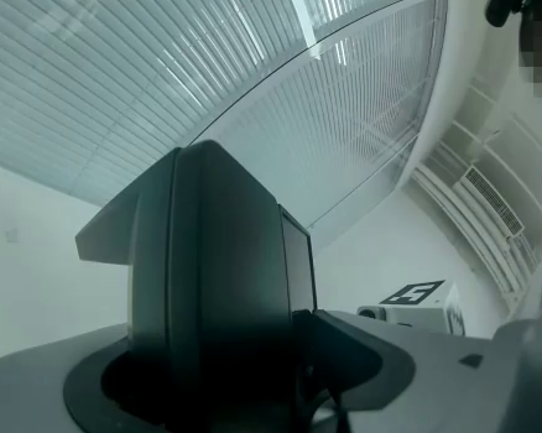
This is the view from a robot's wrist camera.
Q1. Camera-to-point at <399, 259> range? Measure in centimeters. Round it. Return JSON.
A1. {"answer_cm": 214}

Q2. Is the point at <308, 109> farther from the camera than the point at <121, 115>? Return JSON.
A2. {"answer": true}

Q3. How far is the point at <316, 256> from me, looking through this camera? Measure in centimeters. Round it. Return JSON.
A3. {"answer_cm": 228}

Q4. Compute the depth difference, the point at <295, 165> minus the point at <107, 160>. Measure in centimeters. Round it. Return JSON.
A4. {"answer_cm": 45}

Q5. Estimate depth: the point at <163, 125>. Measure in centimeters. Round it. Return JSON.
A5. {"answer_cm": 38}

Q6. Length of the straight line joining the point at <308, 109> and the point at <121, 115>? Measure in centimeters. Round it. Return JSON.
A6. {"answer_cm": 56}

